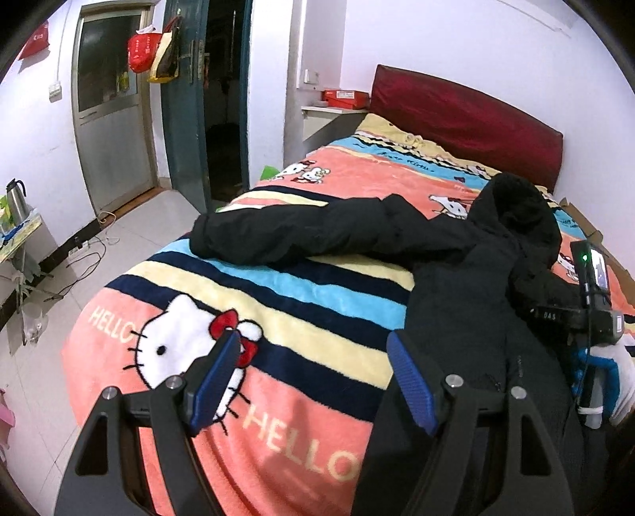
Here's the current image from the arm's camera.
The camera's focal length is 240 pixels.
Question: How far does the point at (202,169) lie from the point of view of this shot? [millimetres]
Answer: 1154 mm

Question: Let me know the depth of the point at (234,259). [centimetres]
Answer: 34.3 cm

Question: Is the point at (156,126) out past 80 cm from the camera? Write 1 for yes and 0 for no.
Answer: 1

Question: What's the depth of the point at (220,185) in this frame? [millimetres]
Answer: 1657 mm

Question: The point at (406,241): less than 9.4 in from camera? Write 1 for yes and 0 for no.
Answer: 0

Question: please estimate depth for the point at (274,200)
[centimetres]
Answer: 52.7 cm

